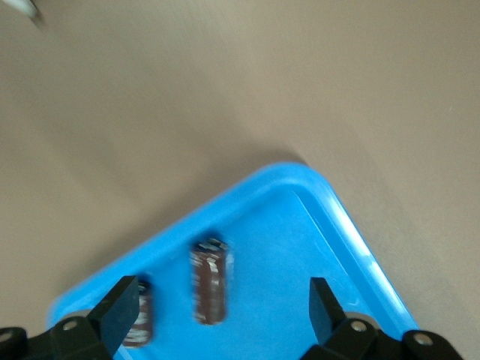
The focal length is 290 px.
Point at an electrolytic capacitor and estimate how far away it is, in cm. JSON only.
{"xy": [211, 280], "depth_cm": 22.4}
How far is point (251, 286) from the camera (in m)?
0.250
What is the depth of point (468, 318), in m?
0.241
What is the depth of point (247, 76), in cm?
22.5
